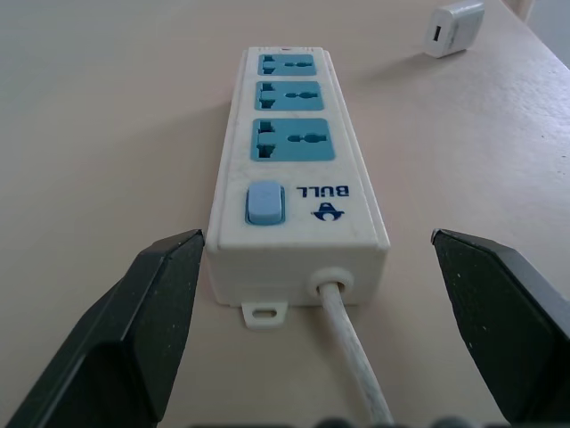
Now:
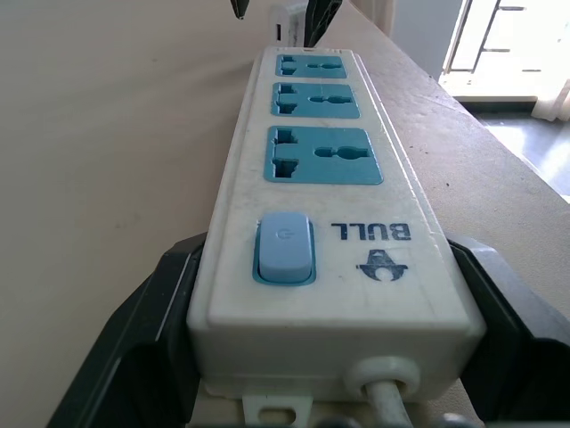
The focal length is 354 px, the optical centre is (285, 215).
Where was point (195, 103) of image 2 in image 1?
[354, 89]
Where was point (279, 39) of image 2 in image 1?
[435, 39]
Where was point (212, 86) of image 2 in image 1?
[368, 76]
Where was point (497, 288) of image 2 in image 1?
on the gripper
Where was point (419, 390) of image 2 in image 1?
on the gripper
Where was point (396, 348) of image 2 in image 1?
on the gripper
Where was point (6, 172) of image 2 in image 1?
[219, 125]
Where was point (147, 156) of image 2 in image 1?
hidden
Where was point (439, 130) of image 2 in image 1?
out of view
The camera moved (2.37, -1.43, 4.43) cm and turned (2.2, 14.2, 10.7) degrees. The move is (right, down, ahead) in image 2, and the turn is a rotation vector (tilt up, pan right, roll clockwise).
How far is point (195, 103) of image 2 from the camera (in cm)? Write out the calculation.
Same point in image 1: (354, 89)
Lens distortion: small
With the camera's turn undone = (354, 89) rotated by (-2.2, -14.2, -10.7) degrees = (243, 103)
Parallax in x = 243 - 195 = 48 px
Pixels from centre = 243 - 285 = -42 px
Depth = (focal length × move right - pixels from centre × move ahead) / parallax = (354 × 2.37 - (-42) × 4.43) / 48 = (838.98 - (-186.06)) / 48 = 1025.04 / 48 = 21.4 cm
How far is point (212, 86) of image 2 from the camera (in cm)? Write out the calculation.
Same point in image 1: (368, 76)
Lens distortion: small
With the camera's turn undone = (368, 76) rotated by (-2.2, -14.2, -10.7) degrees = (254, 89)
Parallax in x = 254 - 212 = 42 px
Pixels from centre = 254 - 285 = -31 px
Depth = (focal length × move right - pixels from centre × move ahead) / parallax = (354 × 2.37 - (-31) × 4.43) / 42 = (838.98 - (-137.33)) / 42 = 976.31 / 42 = 23.2 cm
